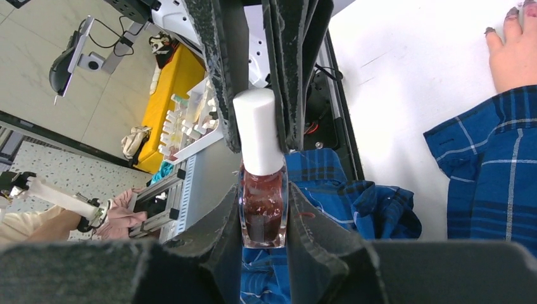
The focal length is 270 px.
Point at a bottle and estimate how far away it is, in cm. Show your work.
Pixel: (263, 188)
Opposite edges: (239, 169), (285, 167)
Apparent size = sqrt((285 - 239)**2 + (169 - 167)**2) = 46 px
Actual size ~ 1.9 cm
Distance from the camera = focal length * actual size / apparent size = 270 * 1.9 / 46 = 11.2 cm
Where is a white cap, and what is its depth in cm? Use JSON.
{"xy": [254, 101], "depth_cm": 9.1}
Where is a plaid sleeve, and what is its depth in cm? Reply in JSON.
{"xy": [482, 144], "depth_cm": 32.1}
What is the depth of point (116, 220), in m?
0.840
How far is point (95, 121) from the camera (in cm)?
234.0
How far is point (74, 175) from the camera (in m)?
2.150
